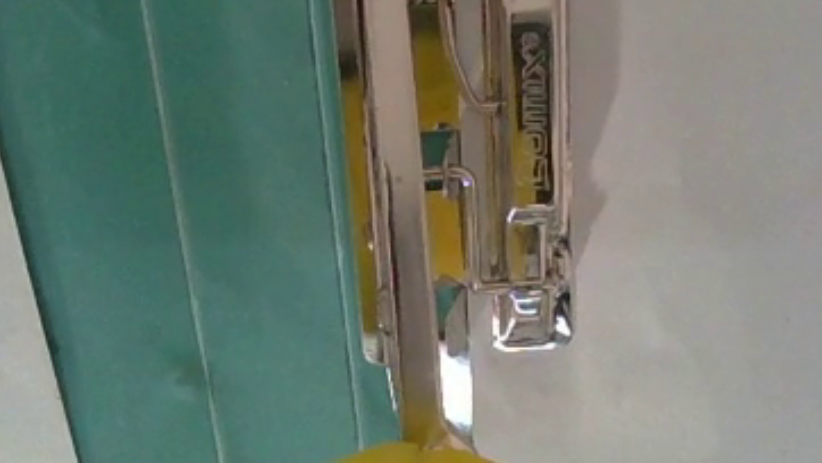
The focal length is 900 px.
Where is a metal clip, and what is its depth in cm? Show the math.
Position in the image: (455, 89)
Endpoints: (339, 65), (567, 43)
Span in the image = √((567 - 339)² + (65 - 43)²) = 229 px
Actual span ≈ 2.8 cm
Depth = focal length · actual span / span in the image = 900 · 2.8 / 229 = 11.0 cm
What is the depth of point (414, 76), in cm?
10.7
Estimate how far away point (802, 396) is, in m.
0.13
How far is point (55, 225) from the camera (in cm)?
11.5
